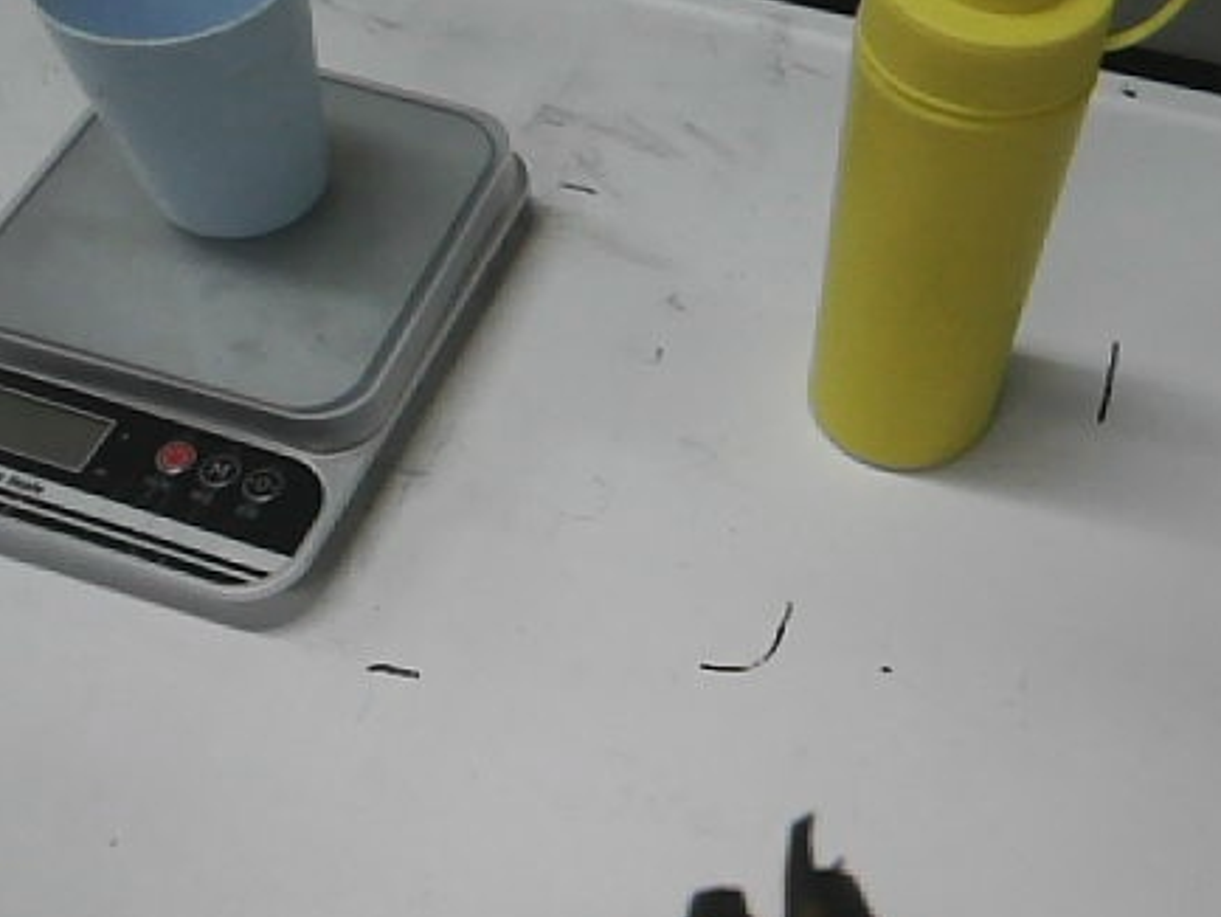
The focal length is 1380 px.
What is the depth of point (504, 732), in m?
0.40
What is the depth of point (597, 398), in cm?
47.0
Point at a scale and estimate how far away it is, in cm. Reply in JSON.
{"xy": [158, 412], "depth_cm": 43.1}
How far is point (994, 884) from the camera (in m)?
0.39
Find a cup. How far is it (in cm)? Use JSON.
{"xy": [195, 66], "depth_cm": 37.7}
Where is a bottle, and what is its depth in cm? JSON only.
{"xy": [977, 60], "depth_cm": 32.1}
